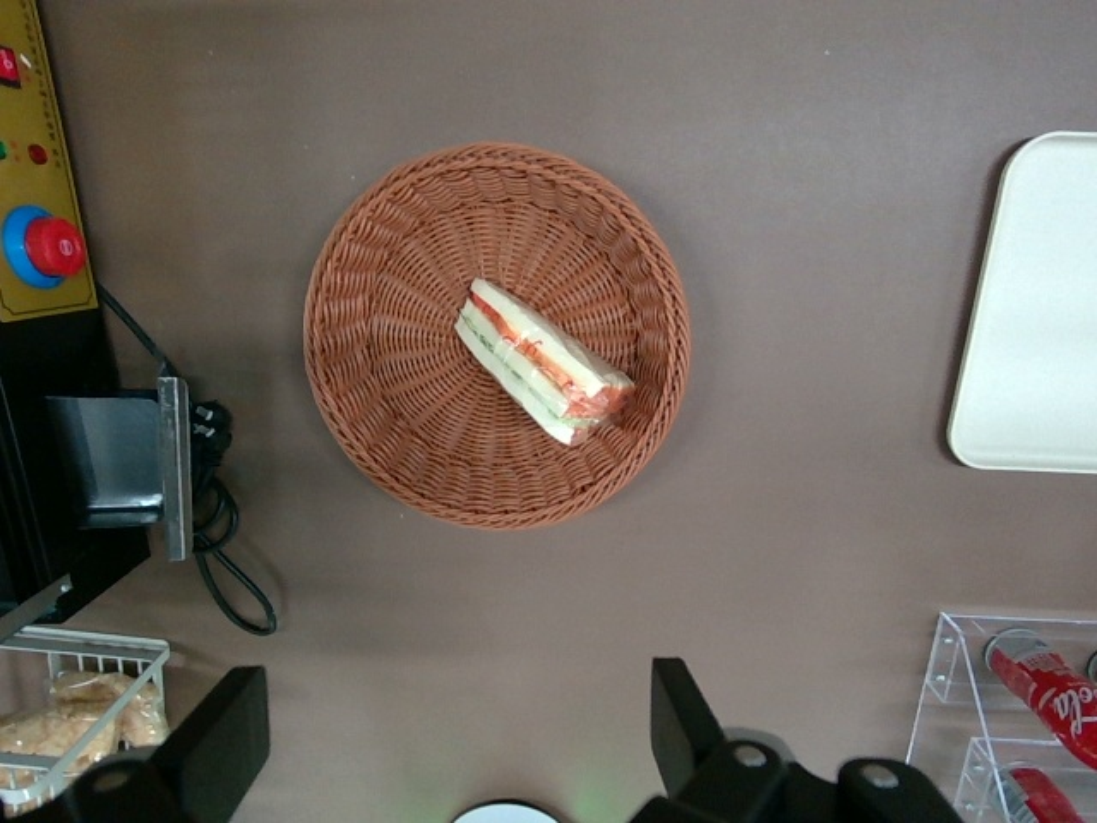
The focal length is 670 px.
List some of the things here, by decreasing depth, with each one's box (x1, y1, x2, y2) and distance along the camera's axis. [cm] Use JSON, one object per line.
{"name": "clear acrylic rack", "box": [907, 612, 1097, 823], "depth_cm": 63.7}
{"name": "plastic-wrapped bread", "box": [51, 670, 170, 748], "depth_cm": 61.2}
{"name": "plastic-wrapped bread", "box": [0, 705, 118, 773], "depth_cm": 58.8}
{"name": "round wicker basket", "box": [305, 144, 689, 530], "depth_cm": 55.2}
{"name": "white tray", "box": [948, 132, 1097, 473], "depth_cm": 55.0}
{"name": "red soda can", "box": [986, 628, 1097, 768], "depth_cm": 53.5}
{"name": "white wire basket", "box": [0, 626, 170, 813], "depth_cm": 51.2}
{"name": "yellow control box", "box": [0, 0, 98, 322], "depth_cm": 47.9}
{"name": "plastic-wrapped bread", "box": [470, 278, 634, 420], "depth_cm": 45.0}
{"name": "wrapped sandwich", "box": [456, 279, 634, 444], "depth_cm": 45.0}

